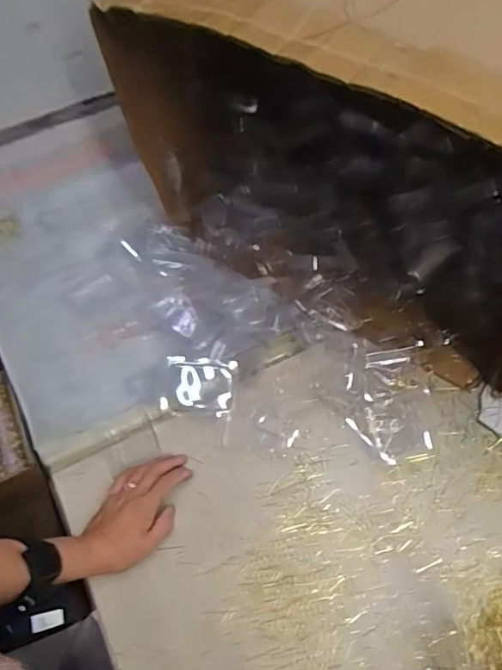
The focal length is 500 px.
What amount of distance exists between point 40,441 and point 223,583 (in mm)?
316

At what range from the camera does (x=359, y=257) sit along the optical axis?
0.729 metres

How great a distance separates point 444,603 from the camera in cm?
49.5

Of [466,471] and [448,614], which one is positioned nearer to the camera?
[448,614]

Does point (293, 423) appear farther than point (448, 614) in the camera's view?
Yes

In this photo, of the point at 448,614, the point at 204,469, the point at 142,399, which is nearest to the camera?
the point at 448,614

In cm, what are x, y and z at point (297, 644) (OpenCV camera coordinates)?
(5.1, 34.1, 50.3)

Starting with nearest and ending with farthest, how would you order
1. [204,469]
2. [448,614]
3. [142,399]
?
[448,614] → [204,469] → [142,399]

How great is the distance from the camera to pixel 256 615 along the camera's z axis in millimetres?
531

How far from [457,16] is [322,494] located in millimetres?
515

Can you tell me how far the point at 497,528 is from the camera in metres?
0.530

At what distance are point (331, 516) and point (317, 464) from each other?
0.069 metres

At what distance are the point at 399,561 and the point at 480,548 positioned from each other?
99 millimetres

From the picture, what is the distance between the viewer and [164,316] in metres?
0.775

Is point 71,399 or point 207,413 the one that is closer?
point 207,413

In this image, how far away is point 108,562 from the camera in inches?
22.15

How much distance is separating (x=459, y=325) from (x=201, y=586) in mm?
466

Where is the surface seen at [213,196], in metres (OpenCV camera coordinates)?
(-0.040, -0.183, 0.781)

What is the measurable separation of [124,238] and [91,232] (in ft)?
0.217

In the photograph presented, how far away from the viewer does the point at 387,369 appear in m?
0.672

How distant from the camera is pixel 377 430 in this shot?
0.628 metres

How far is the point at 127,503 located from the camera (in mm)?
603

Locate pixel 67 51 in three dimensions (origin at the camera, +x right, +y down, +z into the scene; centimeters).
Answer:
(-23.4, -37.5, 83.5)
